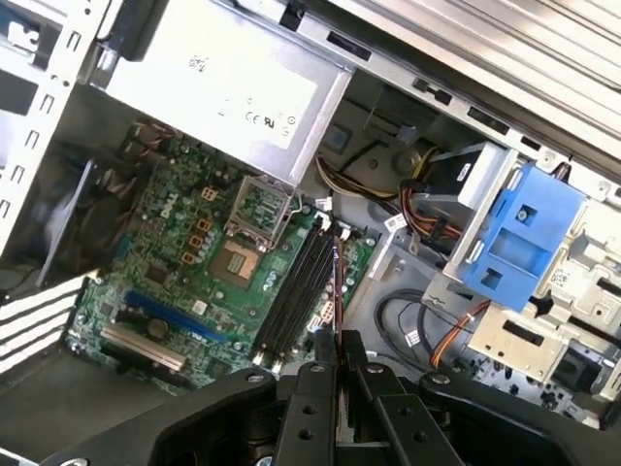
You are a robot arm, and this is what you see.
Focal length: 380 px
**Question:** how long is the blue drive bracket at (531, 216)
**Answer:** approximately 0.080 metres

